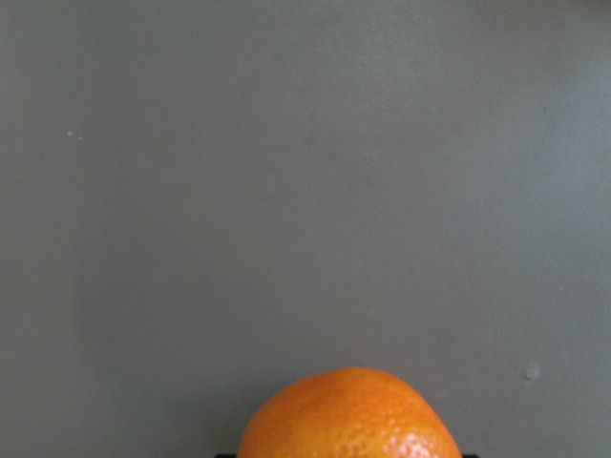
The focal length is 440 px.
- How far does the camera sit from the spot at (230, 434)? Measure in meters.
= 0.172
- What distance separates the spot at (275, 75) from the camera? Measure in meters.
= 0.182
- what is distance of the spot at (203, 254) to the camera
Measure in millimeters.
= 178
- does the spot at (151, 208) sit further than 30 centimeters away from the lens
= no
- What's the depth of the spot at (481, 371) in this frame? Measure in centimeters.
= 16.9
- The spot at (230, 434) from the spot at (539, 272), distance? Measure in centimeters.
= 13.6
